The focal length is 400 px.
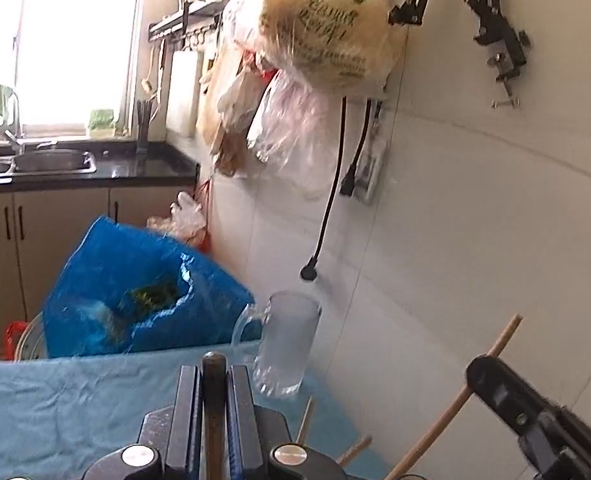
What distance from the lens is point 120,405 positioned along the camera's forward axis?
480mm

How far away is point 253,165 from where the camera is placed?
1086mm

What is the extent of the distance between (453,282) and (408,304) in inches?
3.91

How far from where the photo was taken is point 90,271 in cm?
73.9

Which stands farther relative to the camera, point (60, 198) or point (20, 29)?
point (20, 29)

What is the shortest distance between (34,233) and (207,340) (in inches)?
37.68

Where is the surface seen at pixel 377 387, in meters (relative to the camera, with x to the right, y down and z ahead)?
(0.159, 0.262, 0.677)

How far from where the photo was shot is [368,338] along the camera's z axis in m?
0.705

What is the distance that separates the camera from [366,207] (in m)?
0.707

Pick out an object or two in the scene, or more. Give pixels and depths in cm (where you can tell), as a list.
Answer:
- blue bag [141,302]: 85.7 cm
- tiled wall [540,244]: 42.8 cm
- glass mug [286,354]

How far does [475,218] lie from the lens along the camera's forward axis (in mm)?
517

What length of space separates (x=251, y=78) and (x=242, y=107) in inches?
3.06

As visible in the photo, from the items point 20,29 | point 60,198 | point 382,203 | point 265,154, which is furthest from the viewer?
point 20,29

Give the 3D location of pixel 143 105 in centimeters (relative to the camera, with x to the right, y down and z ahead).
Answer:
(-67.9, -64.5, 167.3)

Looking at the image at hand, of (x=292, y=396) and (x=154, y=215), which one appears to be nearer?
(x=292, y=396)

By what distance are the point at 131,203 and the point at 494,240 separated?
127.0cm

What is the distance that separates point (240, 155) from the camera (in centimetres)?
111.4

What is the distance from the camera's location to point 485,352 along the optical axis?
0.493 m
